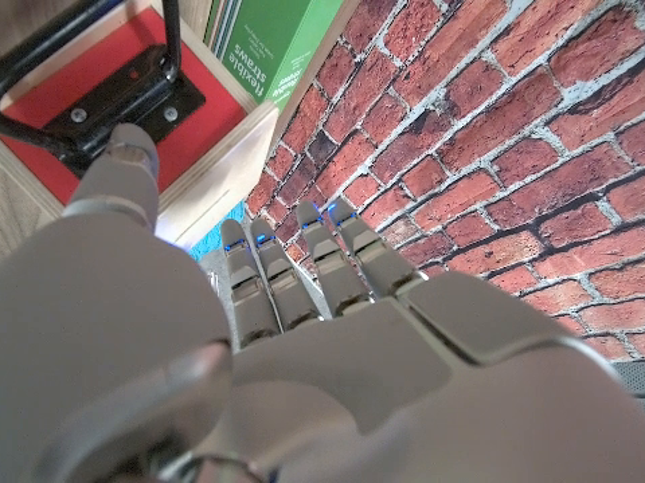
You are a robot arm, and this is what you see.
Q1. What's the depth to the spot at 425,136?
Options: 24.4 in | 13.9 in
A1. 24.4 in

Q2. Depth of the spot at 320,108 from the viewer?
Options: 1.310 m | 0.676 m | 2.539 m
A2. 0.676 m

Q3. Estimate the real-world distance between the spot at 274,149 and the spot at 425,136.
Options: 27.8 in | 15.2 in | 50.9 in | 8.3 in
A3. 15.2 in

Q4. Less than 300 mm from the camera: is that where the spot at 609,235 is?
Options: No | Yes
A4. No

